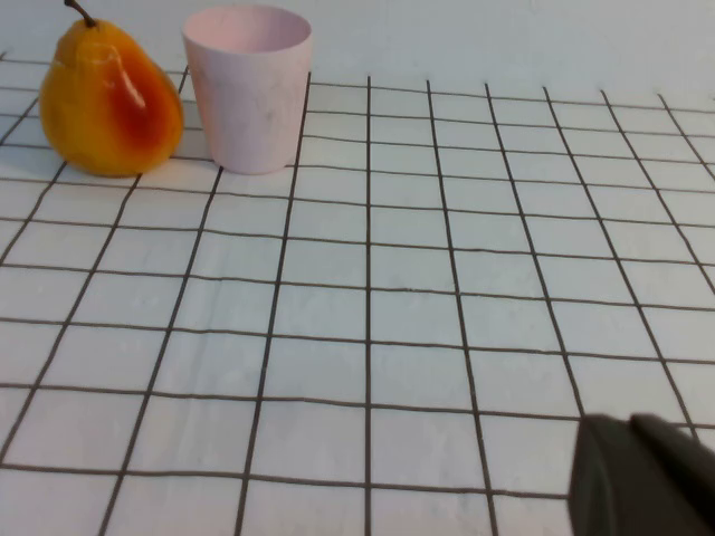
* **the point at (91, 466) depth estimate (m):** 0.288
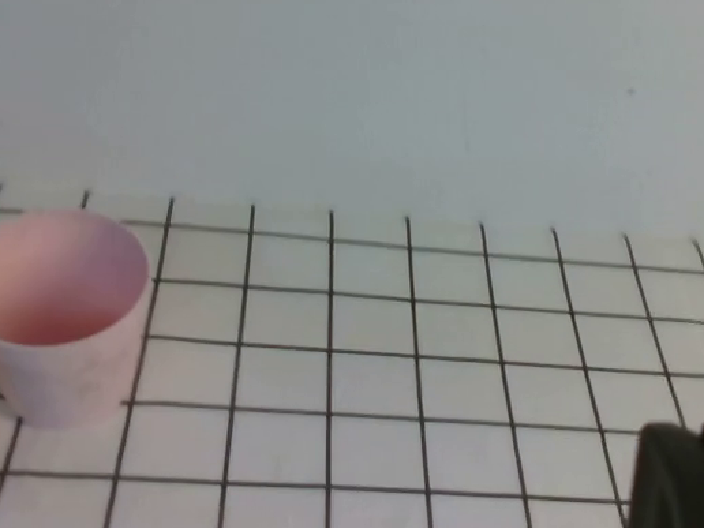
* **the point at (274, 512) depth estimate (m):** 0.402
